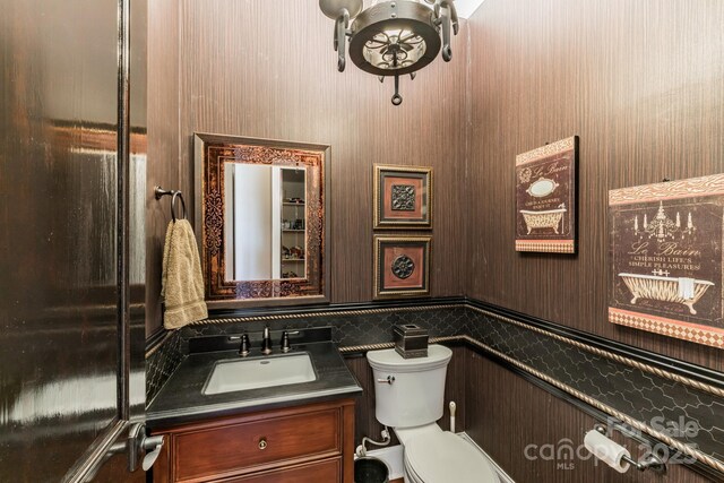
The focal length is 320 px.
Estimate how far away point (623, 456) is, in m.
1.020
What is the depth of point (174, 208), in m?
1.251
